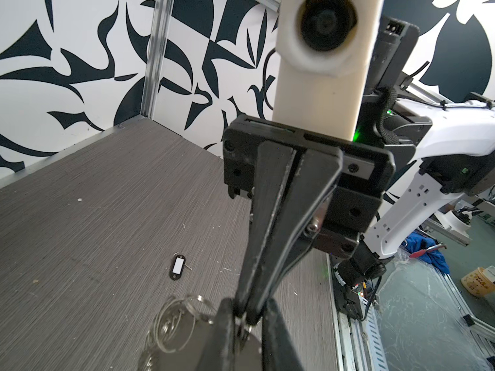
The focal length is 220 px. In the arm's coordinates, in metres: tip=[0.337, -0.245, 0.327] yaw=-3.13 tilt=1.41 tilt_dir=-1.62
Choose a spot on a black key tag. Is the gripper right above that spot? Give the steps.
Black key tag: pixel (178, 259)
Where the gripper would land: (244, 314)
Gap right in the image ~ -0.021 m
Gap up in the image ~ 0.230 m
Image right, in the arm's axes = (cos(yaw), sin(yaw)) = (cos(-3.13), sin(-3.13)) = (-1.000, -0.012)
Image up, in the arm's axes = (-sin(yaw), cos(yaw)) = (0.012, -1.000)
Move = gap right * image right + gap up * image up = -0.021 * (-1.000, -0.012) + 0.230 * (0.012, -1.000) = (0.024, -0.230) m
Target = tip + move = (0.337, -0.245) + (0.024, -0.230) = (0.361, -0.475) m
Distance to move = sqrt(0.024**2 + (-0.230)**2) = 0.231 m
Lined up (within 0.02 m)? 0.231 >= 0.02, so no
